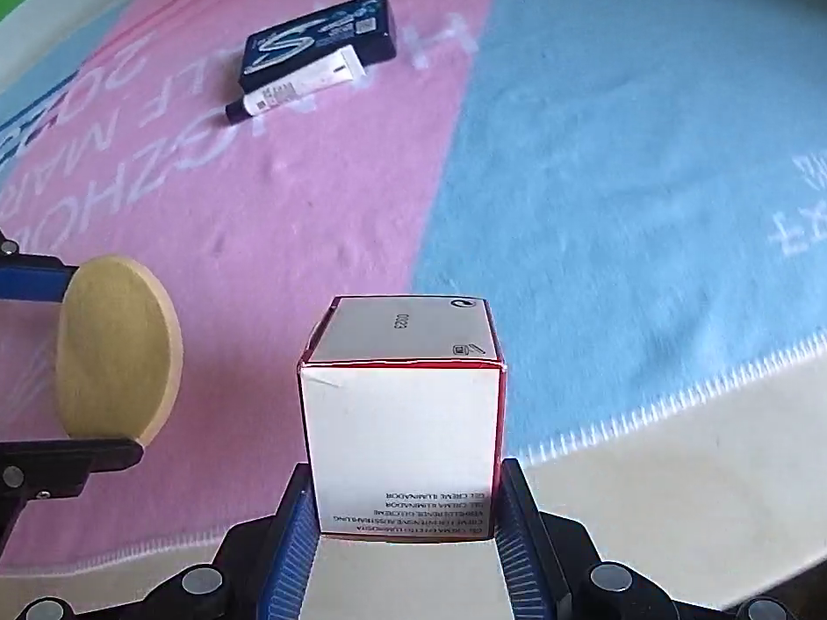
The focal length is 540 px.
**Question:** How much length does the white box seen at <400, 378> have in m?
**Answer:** Based on the photo, the length of the white box seen at <400, 378> is estimated at 0.052 metres.

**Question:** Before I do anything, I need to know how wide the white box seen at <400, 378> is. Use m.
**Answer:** A gripper closing on the white box seen at <400, 378> needs an opening of about 0.037 metres.

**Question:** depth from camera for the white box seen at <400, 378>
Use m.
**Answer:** The white box seen at <400, 378> is at a depth of 0.094 metres.

